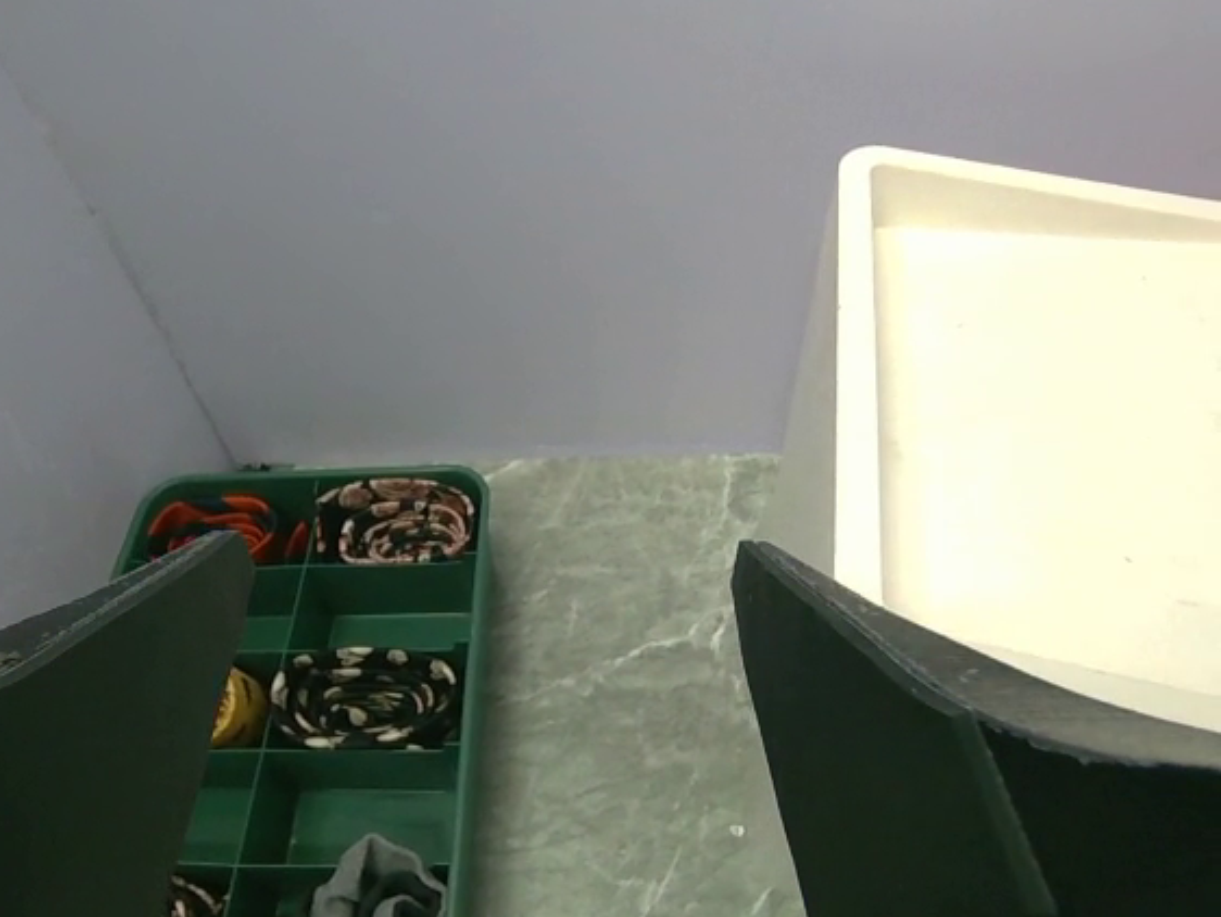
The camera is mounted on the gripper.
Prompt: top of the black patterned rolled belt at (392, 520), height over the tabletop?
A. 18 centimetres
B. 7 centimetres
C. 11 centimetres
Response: B

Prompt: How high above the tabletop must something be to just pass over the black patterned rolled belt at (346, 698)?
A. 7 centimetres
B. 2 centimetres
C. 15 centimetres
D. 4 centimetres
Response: A

